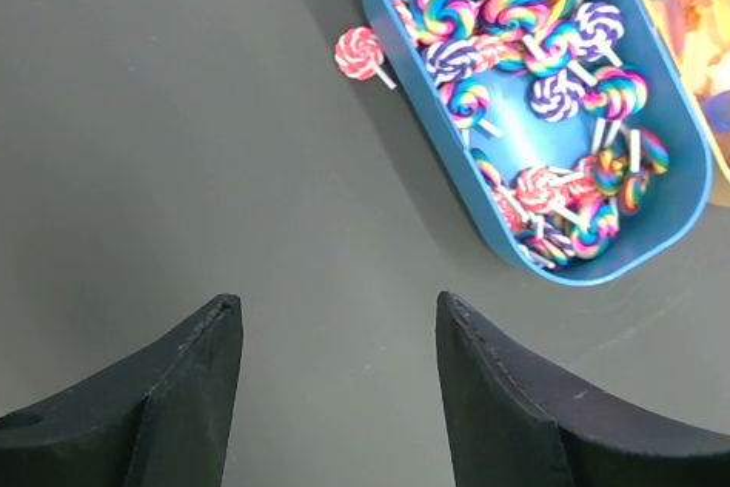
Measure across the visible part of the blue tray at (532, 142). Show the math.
Real size ≈ 10.8 cm
Edge pixels: (422, 123), (646, 13)
Size in pixels = √((646 − 422)² + (123 − 13)²) = 250 px
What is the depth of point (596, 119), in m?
0.294
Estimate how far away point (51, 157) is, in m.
0.274
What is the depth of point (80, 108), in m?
0.274
